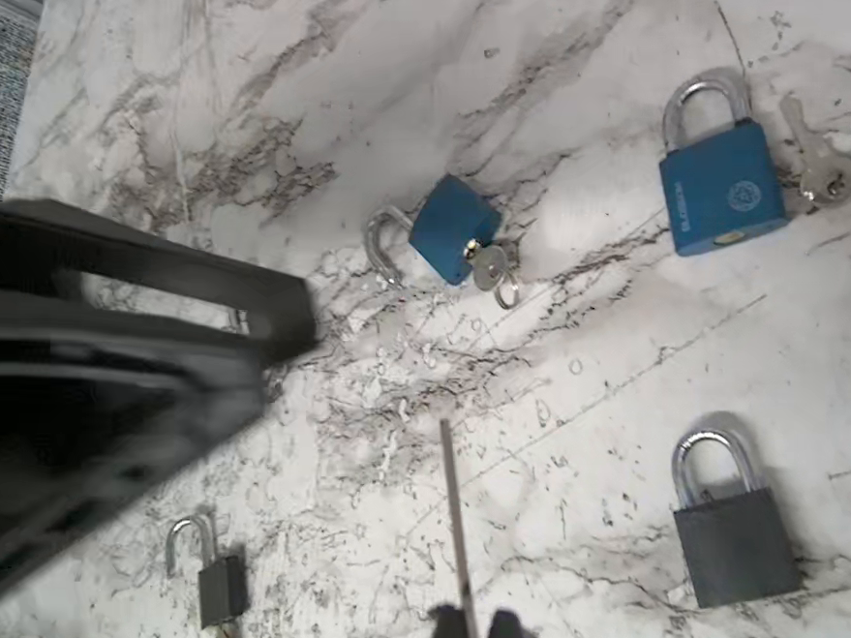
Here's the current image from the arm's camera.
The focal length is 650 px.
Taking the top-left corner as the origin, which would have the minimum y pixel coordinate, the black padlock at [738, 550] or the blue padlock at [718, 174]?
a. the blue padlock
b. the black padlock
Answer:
a
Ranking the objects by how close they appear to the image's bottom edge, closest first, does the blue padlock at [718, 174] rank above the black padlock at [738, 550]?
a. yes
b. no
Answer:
b
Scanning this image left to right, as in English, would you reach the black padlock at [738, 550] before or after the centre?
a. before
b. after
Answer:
b
